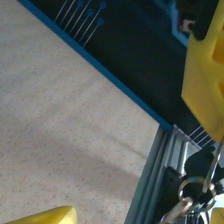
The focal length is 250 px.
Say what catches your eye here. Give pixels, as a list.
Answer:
- key (216, 161)
- small ring (198, 192)

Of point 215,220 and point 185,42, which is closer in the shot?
point 215,220

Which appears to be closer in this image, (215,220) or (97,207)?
(215,220)

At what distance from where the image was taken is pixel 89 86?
638 mm

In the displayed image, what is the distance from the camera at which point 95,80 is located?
0.674 m

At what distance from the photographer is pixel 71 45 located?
74.2cm

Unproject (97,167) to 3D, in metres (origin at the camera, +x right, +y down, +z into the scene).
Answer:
(-0.025, 0.102, 0.460)

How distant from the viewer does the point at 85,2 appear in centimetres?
73.1

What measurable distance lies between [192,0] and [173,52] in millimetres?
577

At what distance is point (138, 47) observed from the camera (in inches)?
28.52

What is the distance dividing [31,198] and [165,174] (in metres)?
0.315

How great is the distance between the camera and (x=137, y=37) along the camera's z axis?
0.715 metres

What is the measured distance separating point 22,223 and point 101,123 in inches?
19.01

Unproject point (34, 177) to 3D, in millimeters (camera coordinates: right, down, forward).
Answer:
(-112, 96, 371)

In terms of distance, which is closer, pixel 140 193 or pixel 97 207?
pixel 97 207

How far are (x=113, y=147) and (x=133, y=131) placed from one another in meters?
0.103

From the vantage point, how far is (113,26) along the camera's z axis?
72.8cm

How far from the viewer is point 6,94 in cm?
45.7
